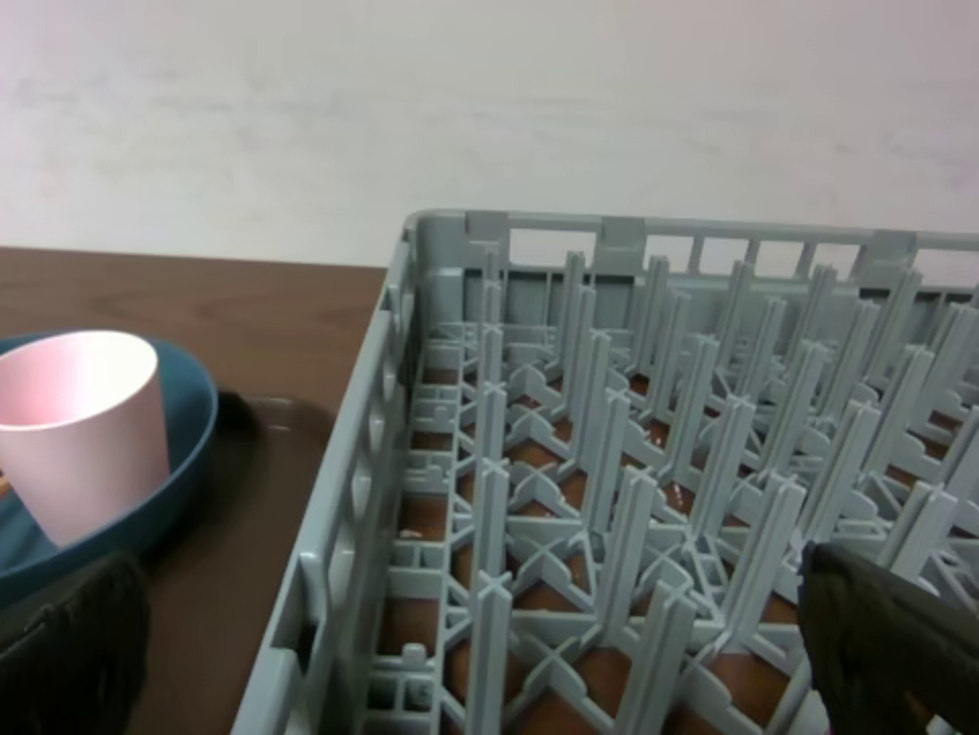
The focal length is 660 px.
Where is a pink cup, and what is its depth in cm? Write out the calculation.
Position in the image: (64, 399)
Endpoints: (33, 341), (138, 502)
Apparent span = sqrt((138 - 33)^2 + (502 - 341)^2) = 192 px
Actual span: about 8.9 cm
Distance = focal length * actual span / apparent span = 660 * 8.9 / 192 = 30.6 cm
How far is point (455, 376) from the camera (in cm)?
44.8
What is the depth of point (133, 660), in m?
0.10
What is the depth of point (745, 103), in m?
0.52
